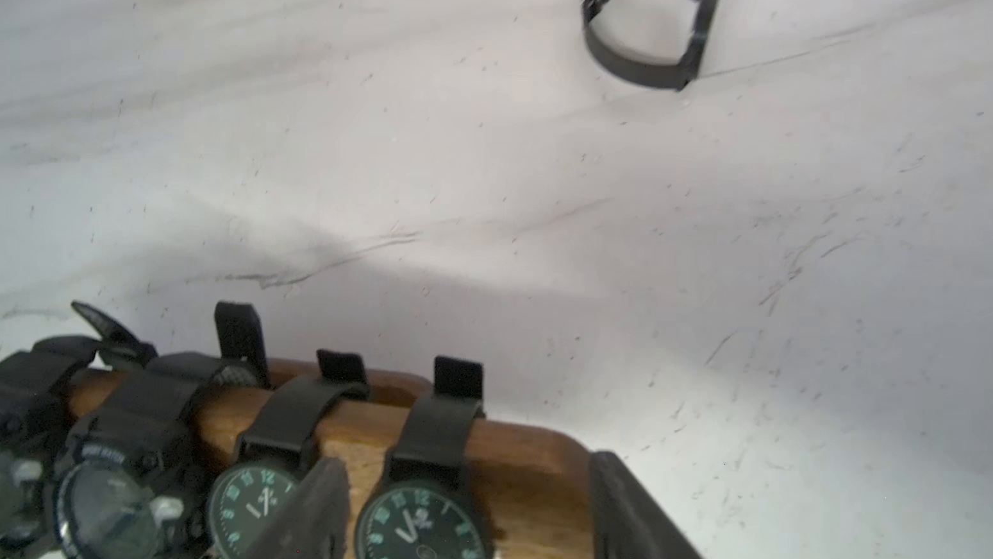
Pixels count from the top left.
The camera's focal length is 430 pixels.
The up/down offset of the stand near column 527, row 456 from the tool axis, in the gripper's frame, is 24mm down.
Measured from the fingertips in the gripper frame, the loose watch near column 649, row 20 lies 101mm right, 78mm up and 200mm forward.
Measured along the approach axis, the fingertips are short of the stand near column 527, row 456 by 23mm.
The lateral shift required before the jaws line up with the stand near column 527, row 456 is 18mm right.
